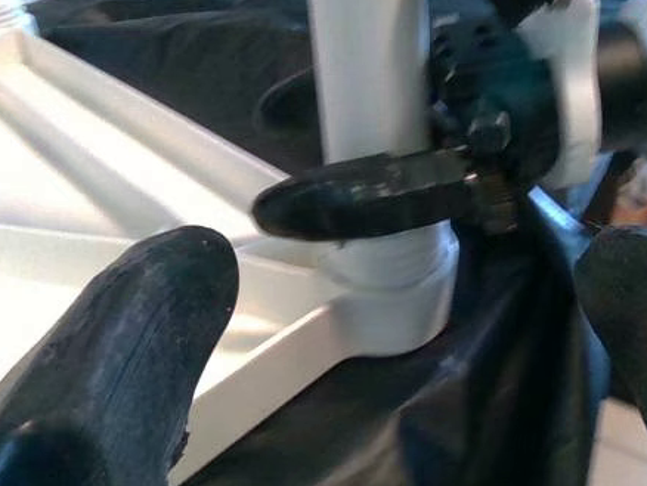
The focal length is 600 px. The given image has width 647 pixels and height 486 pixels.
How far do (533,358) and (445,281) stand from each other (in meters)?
0.05

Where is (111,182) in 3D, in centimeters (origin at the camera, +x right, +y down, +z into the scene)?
(-10.8, -3.1, 31.2)

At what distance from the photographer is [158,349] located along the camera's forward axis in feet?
0.24

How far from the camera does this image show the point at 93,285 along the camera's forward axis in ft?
0.25

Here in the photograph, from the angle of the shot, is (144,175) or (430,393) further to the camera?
(144,175)

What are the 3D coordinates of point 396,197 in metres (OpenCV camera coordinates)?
(0.024, -0.014, 0.186)

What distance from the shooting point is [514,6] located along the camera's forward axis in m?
0.16

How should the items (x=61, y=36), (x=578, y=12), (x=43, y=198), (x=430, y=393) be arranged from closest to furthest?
1. (x=578, y=12)
2. (x=430, y=393)
3. (x=43, y=198)
4. (x=61, y=36)

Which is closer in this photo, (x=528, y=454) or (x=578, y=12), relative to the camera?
(x=578, y=12)

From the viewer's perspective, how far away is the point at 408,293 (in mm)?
219

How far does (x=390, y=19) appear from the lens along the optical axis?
177 mm

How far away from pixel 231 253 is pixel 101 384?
0.141 feet

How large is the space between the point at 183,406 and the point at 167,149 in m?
0.28

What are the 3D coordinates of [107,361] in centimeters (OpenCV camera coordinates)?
(-2.3, 1.2, 6.5)

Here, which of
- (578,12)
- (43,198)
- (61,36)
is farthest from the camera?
(61,36)

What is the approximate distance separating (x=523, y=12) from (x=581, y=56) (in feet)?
0.08

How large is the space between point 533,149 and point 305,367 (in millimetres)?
108

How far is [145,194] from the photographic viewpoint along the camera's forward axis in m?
0.29

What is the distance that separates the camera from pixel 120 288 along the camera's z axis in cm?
7.3

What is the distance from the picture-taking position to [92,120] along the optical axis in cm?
38.3

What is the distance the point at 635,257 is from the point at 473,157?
108 mm

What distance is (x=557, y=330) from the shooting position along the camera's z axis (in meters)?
0.25

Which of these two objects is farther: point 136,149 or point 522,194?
point 136,149
